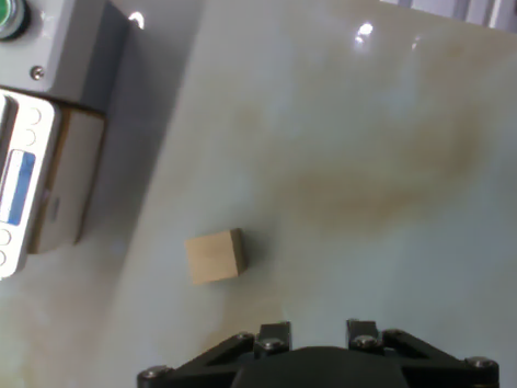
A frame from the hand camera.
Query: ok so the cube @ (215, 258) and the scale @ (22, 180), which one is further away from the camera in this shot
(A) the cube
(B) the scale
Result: (A) the cube
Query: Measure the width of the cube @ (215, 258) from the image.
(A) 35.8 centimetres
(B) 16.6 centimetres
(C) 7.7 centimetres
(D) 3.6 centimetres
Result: (D) 3.6 centimetres
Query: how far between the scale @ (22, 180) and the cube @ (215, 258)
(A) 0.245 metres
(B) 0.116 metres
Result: (B) 0.116 metres
